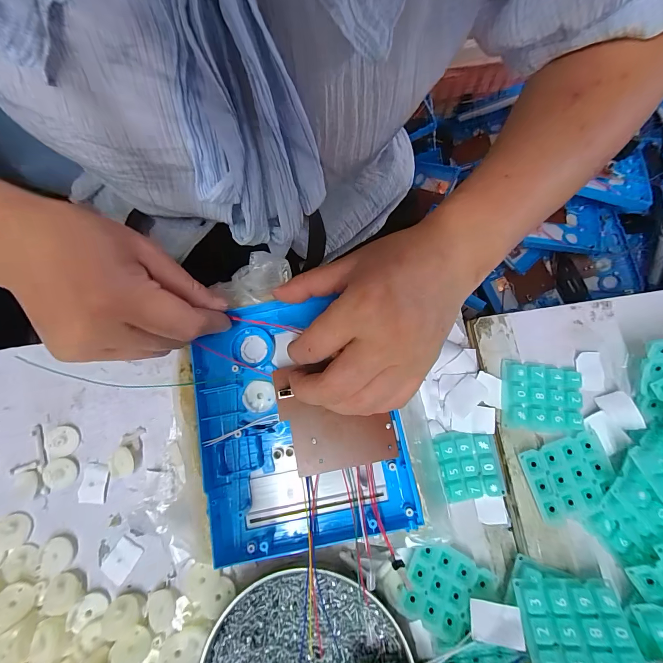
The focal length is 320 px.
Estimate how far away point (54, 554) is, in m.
0.234
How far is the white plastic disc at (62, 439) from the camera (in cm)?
25.5
